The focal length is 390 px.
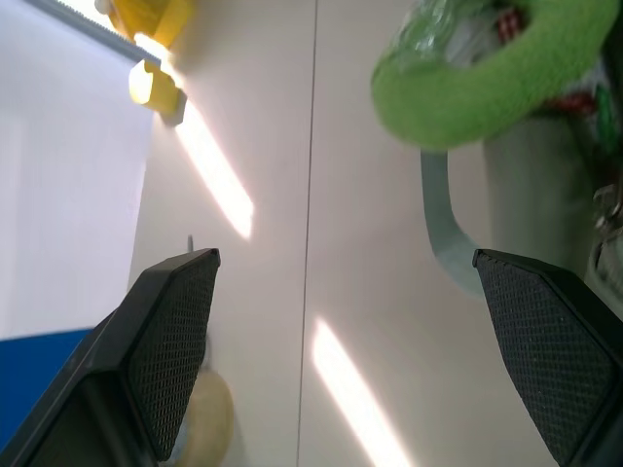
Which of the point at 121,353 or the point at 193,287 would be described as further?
the point at 193,287

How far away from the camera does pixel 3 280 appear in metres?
0.719

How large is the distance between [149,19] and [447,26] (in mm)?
701

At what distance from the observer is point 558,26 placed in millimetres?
107

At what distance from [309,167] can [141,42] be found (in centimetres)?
53.1

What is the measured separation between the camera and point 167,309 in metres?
0.069

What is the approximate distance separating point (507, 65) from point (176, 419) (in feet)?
0.413

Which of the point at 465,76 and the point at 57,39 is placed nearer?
the point at 465,76

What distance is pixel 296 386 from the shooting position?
0.350 meters

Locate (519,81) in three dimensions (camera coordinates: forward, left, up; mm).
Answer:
(111, -60, 45)

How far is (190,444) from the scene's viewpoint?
38.9 cm

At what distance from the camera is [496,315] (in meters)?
0.090

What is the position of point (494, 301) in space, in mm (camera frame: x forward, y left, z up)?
(92, -44, -16)

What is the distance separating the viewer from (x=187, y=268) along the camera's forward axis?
0.265ft

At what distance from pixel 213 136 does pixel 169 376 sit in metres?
0.520

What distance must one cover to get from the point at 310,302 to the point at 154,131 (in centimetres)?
52.0

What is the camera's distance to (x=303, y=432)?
1.091 feet

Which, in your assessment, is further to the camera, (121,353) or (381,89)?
(381,89)

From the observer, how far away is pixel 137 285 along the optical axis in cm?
7.2

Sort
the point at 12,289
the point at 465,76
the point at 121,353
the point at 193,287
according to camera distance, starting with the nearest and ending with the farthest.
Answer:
the point at 121,353 → the point at 193,287 → the point at 465,76 → the point at 12,289

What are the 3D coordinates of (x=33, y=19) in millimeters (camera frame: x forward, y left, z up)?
(813, 598, 463)

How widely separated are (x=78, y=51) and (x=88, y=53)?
20mm

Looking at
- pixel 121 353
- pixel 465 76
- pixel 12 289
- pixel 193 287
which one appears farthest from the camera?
pixel 12 289
